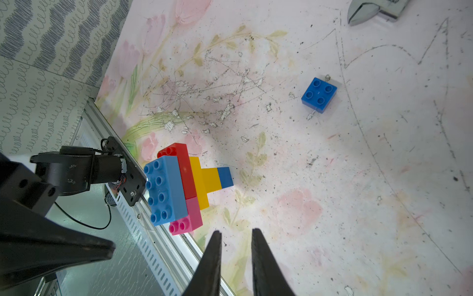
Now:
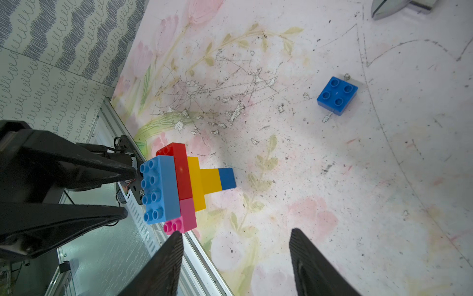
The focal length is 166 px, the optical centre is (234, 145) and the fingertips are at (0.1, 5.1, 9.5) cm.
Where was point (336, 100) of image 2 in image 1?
[318, 99]
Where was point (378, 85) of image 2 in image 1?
[354, 85]
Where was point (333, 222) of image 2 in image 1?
[318, 210]
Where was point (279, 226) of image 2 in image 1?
[270, 217]
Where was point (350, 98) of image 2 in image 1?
[331, 97]
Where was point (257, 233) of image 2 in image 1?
[249, 225]
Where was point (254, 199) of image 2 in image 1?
[245, 194]
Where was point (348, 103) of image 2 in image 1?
[329, 102]
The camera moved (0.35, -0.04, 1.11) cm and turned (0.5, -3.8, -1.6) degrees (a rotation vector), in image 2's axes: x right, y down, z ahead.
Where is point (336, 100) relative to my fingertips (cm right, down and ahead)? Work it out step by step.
Same point in image 1: (318, 99)
Lens distortion: small
Without the rotation = (318, 99) rotated by (-0.5, 3.8, 1.6) degrees = (333, 101)
Shift in x = 333 - 336 = -3 px, too small to triangulate
Depth ~ 19.8 cm
Right of the camera ~ 12.2 cm
Down from the camera ~ -4.9 cm
Offset = (right, down, depth) - fingertips = (12.2, -4.9, 19.8) - (0.1, 5.1, 9.5) = (12.1, -10.0, 10.3) cm
Between the fingers? no
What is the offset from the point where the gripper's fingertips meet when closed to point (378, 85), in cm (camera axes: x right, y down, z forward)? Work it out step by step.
Same point in image 1: (354, 85)
Lens distortion: small
Without the rotation = (354, 85) rotated by (-0.5, 3.8, 1.6) degrees = (373, 87)
Shift in x = 373 - 378 = -5 px, too small to triangulate
Depth ~ 19.5 cm
Right of the camera ~ 17.0 cm
Down from the camera ~ -6.5 cm
Offset = (right, down, depth) - fingertips = (17.0, -6.5, 19.5) - (0.1, 5.1, 9.5) = (16.9, -11.6, 10.0) cm
Between the fingers? no
